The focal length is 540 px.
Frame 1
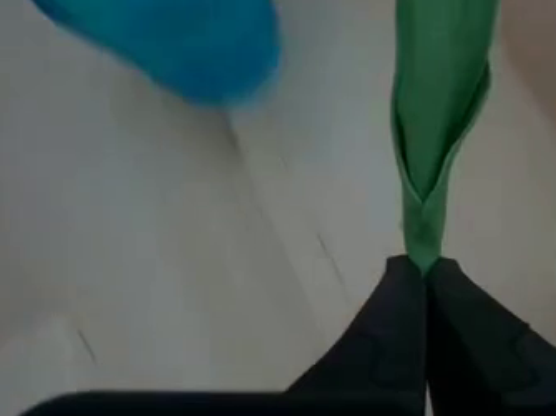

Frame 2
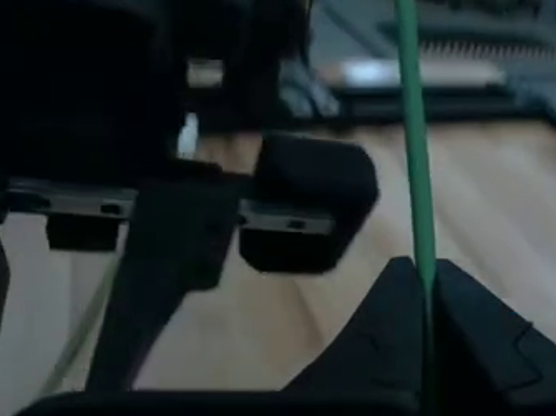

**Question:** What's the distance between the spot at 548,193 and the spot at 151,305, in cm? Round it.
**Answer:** 44 cm.

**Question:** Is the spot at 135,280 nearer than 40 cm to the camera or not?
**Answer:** Yes.

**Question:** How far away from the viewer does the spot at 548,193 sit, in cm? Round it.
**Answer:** 49 cm.

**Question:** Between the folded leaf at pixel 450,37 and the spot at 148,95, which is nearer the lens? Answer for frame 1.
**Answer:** The folded leaf at pixel 450,37.

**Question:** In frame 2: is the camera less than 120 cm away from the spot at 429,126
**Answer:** Yes.

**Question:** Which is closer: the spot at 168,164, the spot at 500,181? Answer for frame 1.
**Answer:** The spot at 500,181.

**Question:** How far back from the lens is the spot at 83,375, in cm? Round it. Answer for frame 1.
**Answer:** 22 cm.

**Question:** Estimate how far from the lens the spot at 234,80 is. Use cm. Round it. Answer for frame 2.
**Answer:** 52 cm.

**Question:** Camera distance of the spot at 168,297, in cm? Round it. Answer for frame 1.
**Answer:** 22 cm.

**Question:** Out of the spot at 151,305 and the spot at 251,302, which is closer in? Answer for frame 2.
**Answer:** The spot at 151,305.

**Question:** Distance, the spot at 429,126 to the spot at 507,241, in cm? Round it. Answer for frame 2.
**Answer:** 20 cm.

